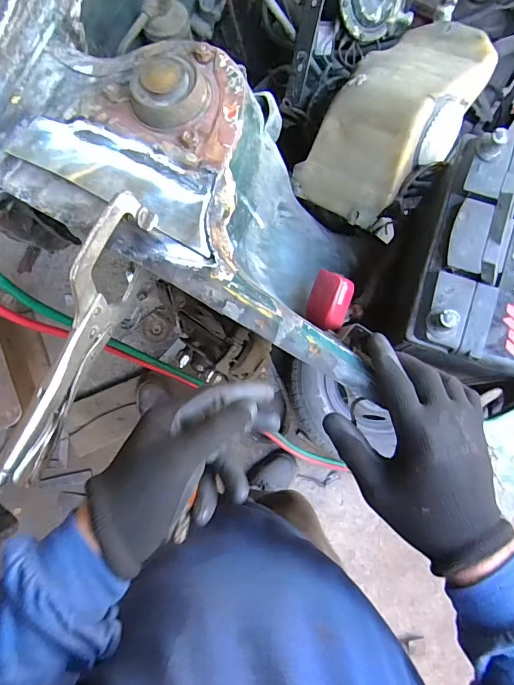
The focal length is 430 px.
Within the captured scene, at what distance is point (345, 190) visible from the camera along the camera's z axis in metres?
0.53

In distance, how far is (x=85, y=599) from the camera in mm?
282

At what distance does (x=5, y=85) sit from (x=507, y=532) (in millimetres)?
607

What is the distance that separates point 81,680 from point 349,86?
599 mm

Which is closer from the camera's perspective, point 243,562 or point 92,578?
point 92,578

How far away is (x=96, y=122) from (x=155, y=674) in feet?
1.49

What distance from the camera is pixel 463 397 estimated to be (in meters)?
0.36

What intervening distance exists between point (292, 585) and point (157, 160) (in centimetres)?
38.4

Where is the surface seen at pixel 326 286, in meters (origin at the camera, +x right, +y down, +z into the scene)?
(0.076, -0.062, 0.469)

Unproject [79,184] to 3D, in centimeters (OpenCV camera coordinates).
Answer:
(-16.7, -14.9, 40.5)

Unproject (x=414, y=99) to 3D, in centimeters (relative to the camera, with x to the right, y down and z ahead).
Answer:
(16.5, -25.4, 44.9)

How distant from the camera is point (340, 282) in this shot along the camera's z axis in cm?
46.0

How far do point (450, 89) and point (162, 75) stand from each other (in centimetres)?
31.0

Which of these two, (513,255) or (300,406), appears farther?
(300,406)

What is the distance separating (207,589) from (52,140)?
0.42m

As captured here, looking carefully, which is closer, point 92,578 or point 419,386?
point 92,578

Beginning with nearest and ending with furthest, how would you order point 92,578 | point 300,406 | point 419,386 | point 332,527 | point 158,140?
point 92,578
point 419,386
point 158,140
point 300,406
point 332,527

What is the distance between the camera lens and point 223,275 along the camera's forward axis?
379mm

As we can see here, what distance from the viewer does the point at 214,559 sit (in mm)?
355

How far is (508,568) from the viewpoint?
31.2 centimetres

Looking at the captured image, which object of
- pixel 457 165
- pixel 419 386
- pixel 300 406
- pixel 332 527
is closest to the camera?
pixel 419 386

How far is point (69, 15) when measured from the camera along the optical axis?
1.613 ft

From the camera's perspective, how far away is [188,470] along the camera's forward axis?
297 millimetres
